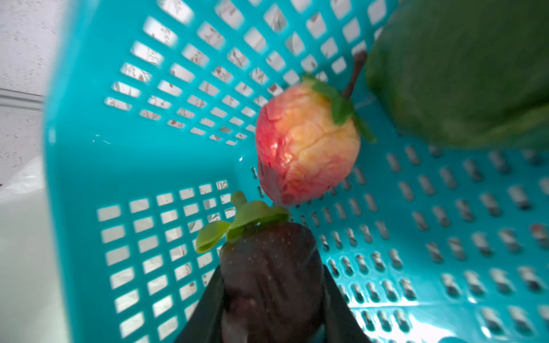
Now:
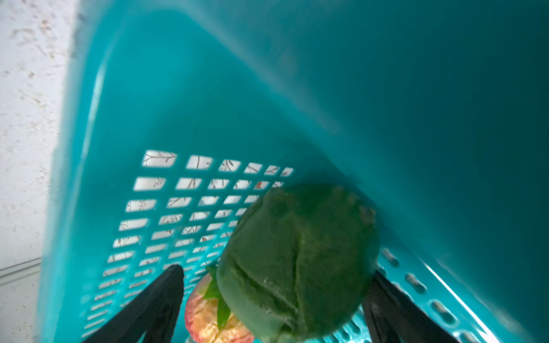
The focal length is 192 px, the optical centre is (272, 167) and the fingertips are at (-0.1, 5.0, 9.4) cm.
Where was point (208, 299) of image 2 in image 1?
[313, 95]
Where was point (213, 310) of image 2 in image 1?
[319, 109]
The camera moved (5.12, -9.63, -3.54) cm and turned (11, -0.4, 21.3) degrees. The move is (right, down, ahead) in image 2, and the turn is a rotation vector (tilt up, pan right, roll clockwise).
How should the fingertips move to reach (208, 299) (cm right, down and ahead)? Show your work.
Same point in image 1: (313, 95)
Lens distortion: small
Corrected for the turn = (313, 95) rotated by (-11, 0.4, -21.3) degrees = (291, 124)
Shift in y = 124 - 299 = -175 px
Pixels from centre = 124 - 167 = -43 px
Depth = (focal length × move down - pixels from centre × move ahead) / shift = (192 × (-9.63) - (-43) × (-3.54)) / (-175) = (-1848.96 - 152.22) / (-175) = -2001.18 / (-175) = 11.4 cm
Right of the camera ≈ -3.8 cm
Down from the camera ≈ 7.4 cm
From the fingertips = (right, down, depth) - fingertips = (-3.8, 7.4, 11.4) - (-0.1, 5.0, 9.4) = (-3.7, 2.4, 2.0) cm
Between the fingers? no
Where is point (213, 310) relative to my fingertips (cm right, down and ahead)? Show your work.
Same point in image 1: (319, 109)
Lens distortion: small
Corrected for the turn = (319, 109) rotated by (-11, 0.4, -21.3) degrees = (302, 134)
Shift in y = 134 - 310 = -176 px
Pixels from centre = 134 - 167 = -33 px
Depth = (focal length × move down - pixels from centre × move ahead) / shift = (192 × (-9.63) - (-33) × (-3.54)) / (-176) = (-1848.96 - 116.82) / (-176) = -1965.78 / (-176) = 11.2 cm
Right of the camera ≈ -3.4 cm
Down from the camera ≈ 7.8 cm
From the fingertips = (right, down, depth) - fingertips = (-3.4, 7.8, 11.2) - (-0.1, 5.0, 9.4) = (-3.3, 2.8, 1.8) cm
Between the fingers? no
